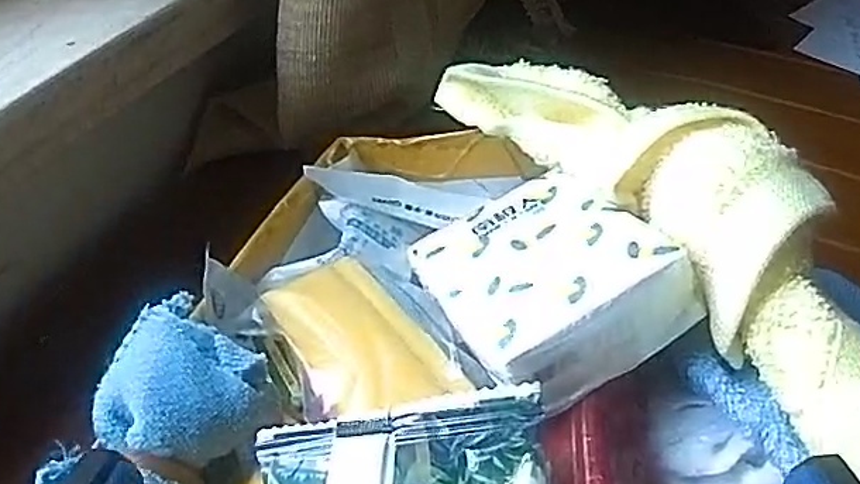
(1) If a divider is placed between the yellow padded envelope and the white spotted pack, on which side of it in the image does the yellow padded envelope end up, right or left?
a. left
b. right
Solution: a.
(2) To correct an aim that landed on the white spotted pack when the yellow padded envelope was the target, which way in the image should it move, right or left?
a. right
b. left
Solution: b.
